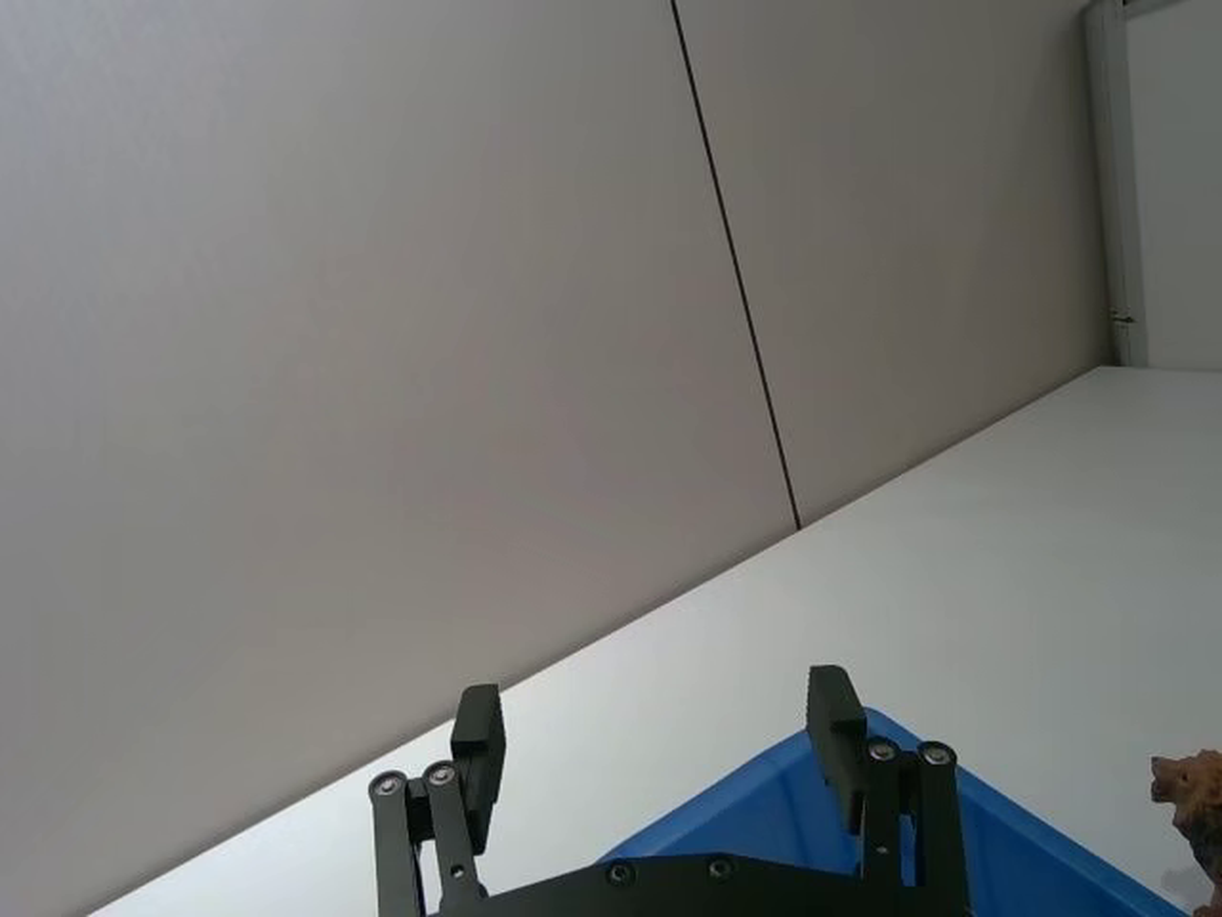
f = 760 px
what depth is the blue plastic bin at 31.5 cm
